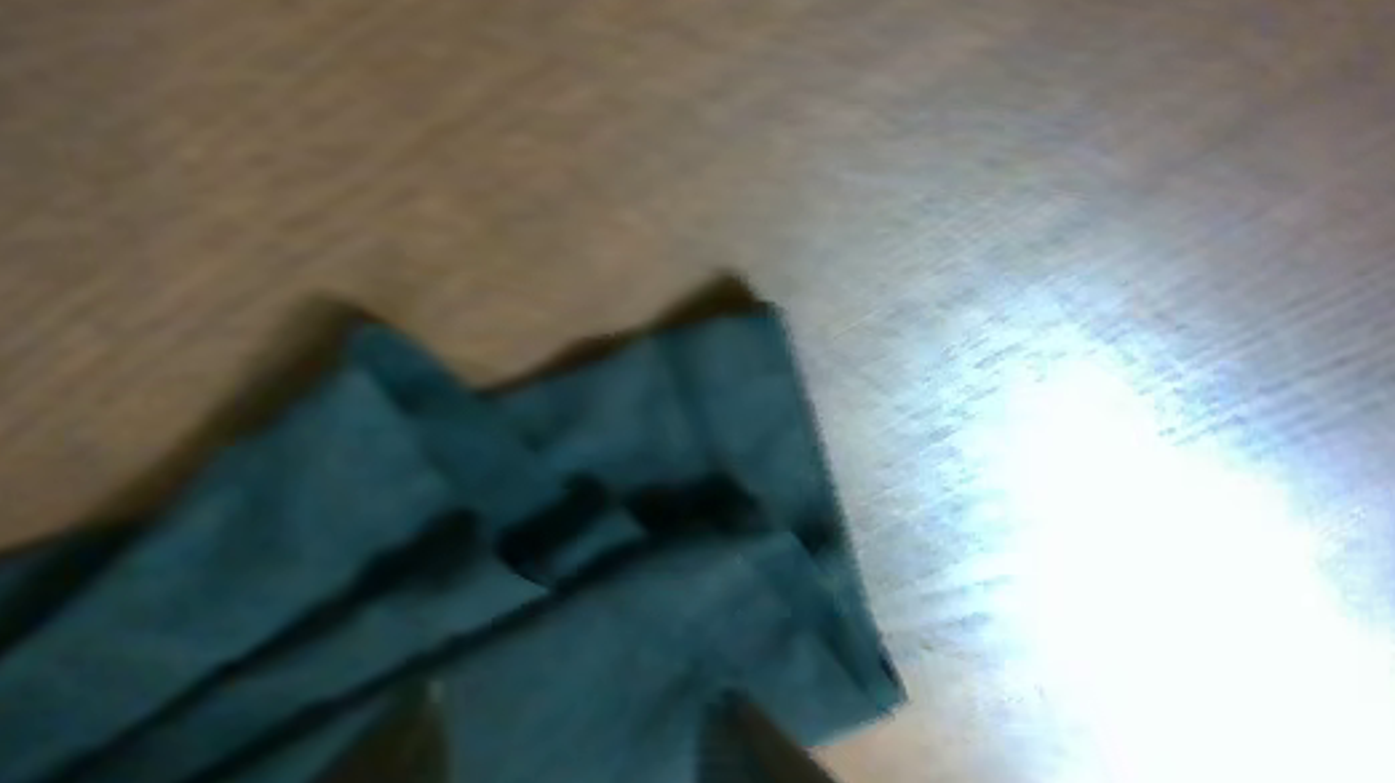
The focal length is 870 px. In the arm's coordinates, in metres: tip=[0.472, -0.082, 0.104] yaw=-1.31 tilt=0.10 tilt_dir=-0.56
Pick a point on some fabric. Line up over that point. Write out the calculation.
Fabric: at (557, 546)
Spot straight below the gripper: (537, 394)
Gap right in the picture: about 0.004 m
Gap up in the picture: about -0.038 m
Picture right, in the arm's axes = (cos(yaw), sin(yaw)) = (cos(-1.31), sin(-1.31)) = (0.258, -0.966)
Picture up, in the arm's axes = (-sin(yaw), cos(yaw)) = (0.966, 0.258)
Move = gap right * picture right + gap up * picture up = 0.004 * (0.258, -0.966) + (-0.038) * (0.966, 0.258) = (-0.036, -0.014) m
Goal = tip + move = (0.472, -0.082) + (-0.036, -0.014) = (0.436, -0.096) m
Length of the move = sqrt((-0.036)^2 + (-0.014)^2) = 0.039 m
Already lined up (within 0.02 m)? 0.039 >= 0.02, so no
